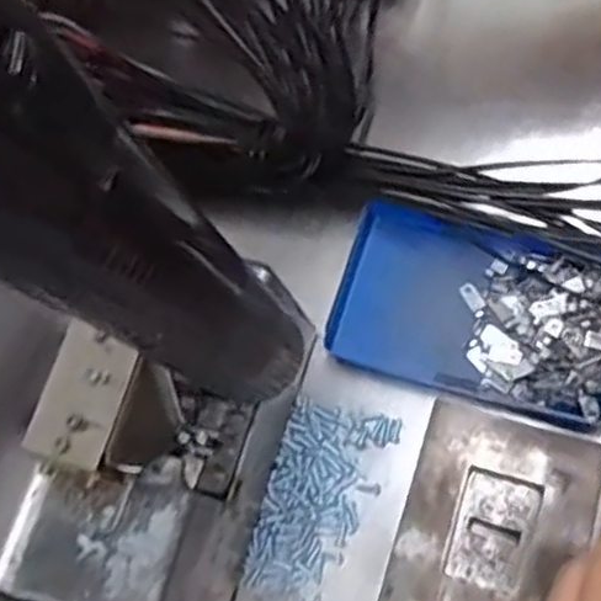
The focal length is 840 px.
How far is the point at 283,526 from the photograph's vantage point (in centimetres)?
32.8

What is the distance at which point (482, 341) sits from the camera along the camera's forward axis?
330 mm

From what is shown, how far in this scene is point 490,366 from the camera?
12.80 inches

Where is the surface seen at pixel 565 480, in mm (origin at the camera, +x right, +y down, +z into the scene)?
(93, 63, 285)

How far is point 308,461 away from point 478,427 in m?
0.07

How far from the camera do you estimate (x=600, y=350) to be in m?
0.31

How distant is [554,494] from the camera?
0.933 ft

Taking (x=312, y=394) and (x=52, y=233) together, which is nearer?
(x=52, y=233)

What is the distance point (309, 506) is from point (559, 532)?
0.10 m

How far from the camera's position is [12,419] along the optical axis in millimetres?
266

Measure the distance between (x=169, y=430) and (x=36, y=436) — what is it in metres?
0.04

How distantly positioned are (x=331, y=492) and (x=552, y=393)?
9.4cm

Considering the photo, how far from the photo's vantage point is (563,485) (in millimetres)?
285

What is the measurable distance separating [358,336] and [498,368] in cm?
5.8

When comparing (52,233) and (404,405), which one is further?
(404,405)

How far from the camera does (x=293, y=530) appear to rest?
1.073 feet

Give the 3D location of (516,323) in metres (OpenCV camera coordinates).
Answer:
(0.087, 0.009, 0.328)

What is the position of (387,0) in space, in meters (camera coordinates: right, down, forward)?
(0.043, -0.147, 0.405)

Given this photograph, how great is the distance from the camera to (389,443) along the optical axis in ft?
1.09

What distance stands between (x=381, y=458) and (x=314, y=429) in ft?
0.10
